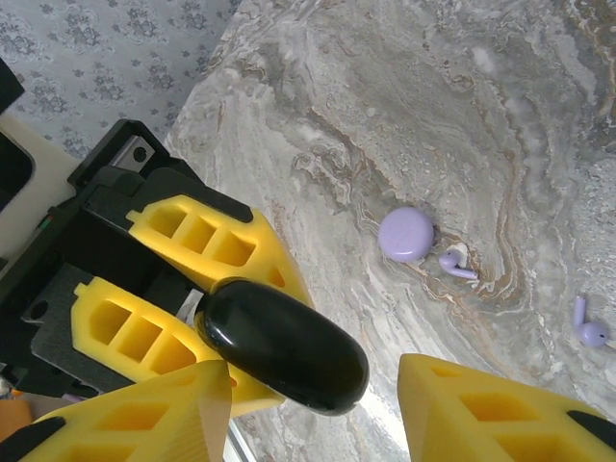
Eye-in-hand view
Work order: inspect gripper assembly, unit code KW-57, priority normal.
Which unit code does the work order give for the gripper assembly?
Unit code KW-57

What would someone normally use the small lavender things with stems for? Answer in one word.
Listening

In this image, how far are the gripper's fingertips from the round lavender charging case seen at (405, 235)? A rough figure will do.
Roughly 25cm.

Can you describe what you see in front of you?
A marbled grey and brown surface holds a small round lavender case and two matching earbuds lying apart from each other. Another gripper with yellow ribbed fingers reaches in from the left, with a glossy black rounded object at its fingers. My own yellow fingers show along the bottom edge, and a floral-patterned surface is visible at the top left.

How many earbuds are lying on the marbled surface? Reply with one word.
Two

